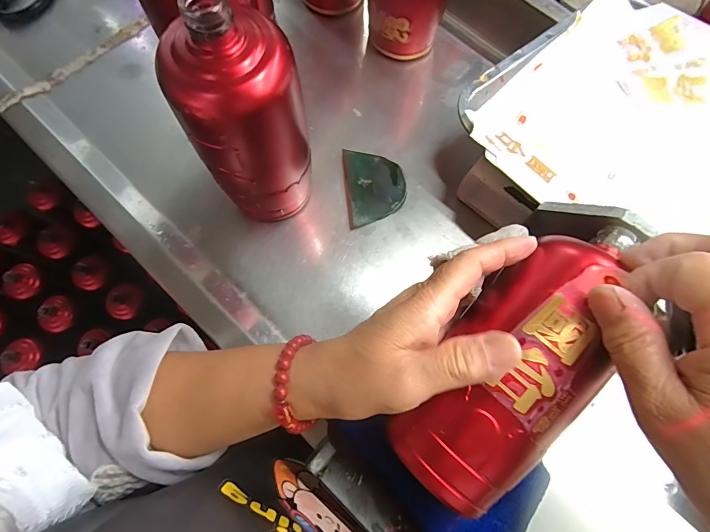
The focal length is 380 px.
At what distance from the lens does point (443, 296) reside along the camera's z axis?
0.20m

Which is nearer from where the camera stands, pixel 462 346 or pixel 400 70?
pixel 462 346

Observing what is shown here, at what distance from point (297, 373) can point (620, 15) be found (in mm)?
457

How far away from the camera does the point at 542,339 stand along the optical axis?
0.20m

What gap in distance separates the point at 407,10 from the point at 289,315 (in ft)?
1.06

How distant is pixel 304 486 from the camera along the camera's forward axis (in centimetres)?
30.5

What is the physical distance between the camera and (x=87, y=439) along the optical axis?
225mm

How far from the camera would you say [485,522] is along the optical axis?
0.24 metres

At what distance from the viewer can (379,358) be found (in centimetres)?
18.7

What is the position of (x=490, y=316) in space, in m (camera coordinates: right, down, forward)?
(0.080, 0.030, 0.222)

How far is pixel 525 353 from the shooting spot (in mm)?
196

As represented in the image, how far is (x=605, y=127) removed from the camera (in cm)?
35.1

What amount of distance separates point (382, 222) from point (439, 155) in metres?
0.10

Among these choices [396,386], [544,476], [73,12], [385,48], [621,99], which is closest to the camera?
[396,386]

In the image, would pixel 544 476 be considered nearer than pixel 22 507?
No

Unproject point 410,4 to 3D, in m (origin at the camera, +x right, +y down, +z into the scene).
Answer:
(0.055, -0.259, 0.375)

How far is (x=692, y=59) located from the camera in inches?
14.35

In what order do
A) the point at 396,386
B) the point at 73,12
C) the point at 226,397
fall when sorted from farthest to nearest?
the point at 73,12 > the point at 226,397 > the point at 396,386

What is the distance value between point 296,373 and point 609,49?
1.385 ft

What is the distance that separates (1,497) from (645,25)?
60.7cm

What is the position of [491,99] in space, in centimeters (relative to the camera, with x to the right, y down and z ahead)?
(12.5, -15.2, 34.5)

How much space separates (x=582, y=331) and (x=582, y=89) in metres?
0.28

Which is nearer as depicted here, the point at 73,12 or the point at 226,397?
the point at 226,397
